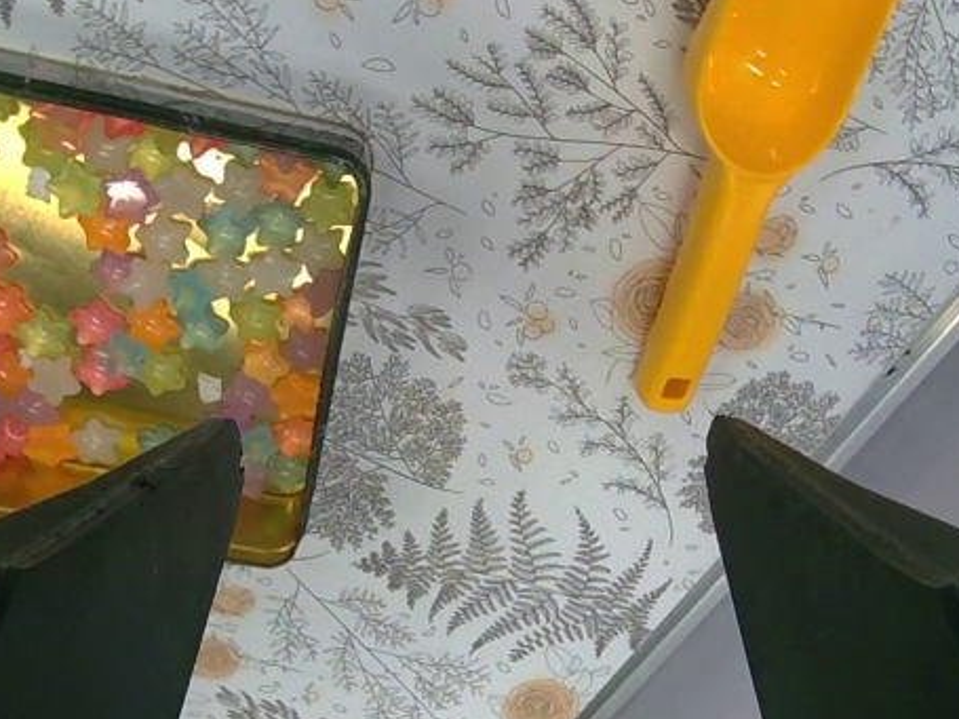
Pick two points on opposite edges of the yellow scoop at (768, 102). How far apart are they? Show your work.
Actual size ≈ 6.0 cm
Opposite edges: (686, 65), (836, 133)
Size in the image = √((836 − 686)² + (133 − 65)²) = 165 px
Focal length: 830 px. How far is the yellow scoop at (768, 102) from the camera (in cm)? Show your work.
Depth = focal length × actual size ÷ size in the image = 830 × 6.0 ÷ 165 = 30.2 cm
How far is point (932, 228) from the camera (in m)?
0.353
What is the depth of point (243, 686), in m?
0.428
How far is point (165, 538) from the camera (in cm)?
11.2
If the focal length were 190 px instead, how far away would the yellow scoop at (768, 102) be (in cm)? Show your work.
Depth = focal length × actual size ÷ size in the image = 190 × 6.0 ÷ 165 = 6.9 cm
